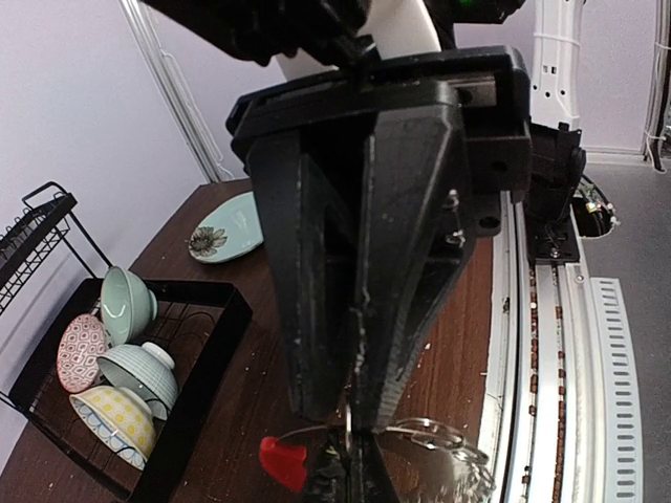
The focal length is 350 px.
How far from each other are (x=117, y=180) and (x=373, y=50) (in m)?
0.742

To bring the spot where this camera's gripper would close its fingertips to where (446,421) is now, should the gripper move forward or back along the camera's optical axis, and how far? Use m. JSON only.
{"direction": "forward", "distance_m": 0.207}

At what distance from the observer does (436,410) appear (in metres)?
0.312

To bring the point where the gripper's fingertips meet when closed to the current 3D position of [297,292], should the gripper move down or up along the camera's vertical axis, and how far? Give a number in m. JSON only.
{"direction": "up", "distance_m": 0.045}

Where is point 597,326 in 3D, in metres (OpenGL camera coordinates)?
(0.274, -0.070, -0.313)

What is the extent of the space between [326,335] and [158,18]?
87.2 cm

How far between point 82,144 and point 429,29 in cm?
73.5

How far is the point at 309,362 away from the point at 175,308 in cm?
48.2

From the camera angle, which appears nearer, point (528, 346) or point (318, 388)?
point (318, 388)

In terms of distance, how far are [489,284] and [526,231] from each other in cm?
10.4

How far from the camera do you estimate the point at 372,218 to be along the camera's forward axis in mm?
79

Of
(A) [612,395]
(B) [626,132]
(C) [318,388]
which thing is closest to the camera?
(C) [318,388]

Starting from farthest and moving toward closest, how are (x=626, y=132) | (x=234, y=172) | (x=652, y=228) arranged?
(x=234, y=172), (x=626, y=132), (x=652, y=228)

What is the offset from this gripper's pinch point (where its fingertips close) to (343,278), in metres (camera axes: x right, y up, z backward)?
(-0.002, 0.046, -0.031)

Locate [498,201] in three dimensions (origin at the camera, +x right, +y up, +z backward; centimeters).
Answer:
(5.3, 2.1, -11.3)

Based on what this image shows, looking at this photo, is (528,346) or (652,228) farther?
(652,228)

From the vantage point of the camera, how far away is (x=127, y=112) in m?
0.630

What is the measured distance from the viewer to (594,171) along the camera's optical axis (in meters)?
0.487

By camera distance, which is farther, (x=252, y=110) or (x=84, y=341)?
(x=84, y=341)

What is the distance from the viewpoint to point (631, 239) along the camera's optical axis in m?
0.373

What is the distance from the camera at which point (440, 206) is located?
80mm

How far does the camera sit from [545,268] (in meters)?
0.389

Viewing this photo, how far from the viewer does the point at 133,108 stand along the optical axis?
645 millimetres

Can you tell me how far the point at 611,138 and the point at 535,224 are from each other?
30.4cm

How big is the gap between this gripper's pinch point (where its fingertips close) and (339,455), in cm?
1.9

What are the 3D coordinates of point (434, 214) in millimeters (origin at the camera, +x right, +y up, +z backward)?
(20, 11, -78)

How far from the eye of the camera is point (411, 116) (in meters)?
0.077
